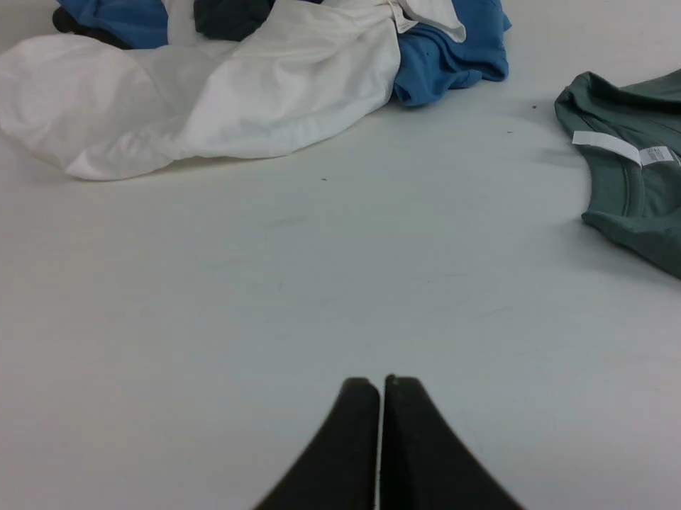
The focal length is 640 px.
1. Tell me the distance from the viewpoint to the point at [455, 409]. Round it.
About 28 cm.
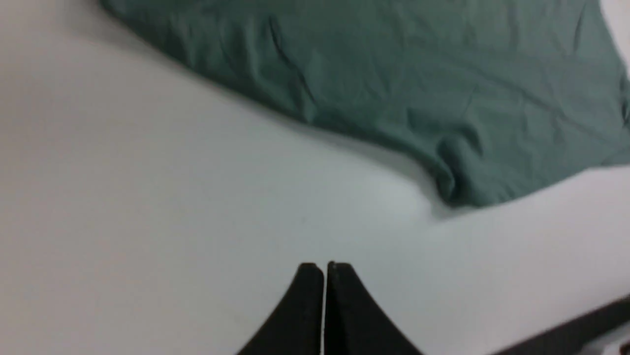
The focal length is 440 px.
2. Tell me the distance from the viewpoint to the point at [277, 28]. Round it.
About 35 cm.
